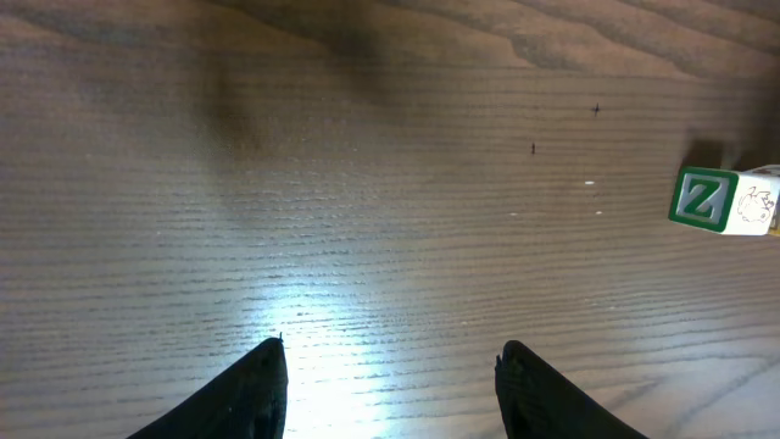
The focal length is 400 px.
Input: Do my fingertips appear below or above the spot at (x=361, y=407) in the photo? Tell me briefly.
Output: In the photo, the fingertips are above the spot at (x=361, y=407).
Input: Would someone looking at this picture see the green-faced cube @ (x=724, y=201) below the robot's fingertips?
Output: No.
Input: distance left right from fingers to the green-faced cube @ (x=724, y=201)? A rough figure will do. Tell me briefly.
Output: My estimate is 16 centimetres to the right.
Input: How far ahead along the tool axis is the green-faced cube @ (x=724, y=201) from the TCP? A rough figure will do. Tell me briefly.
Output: 10 centimetres forward.
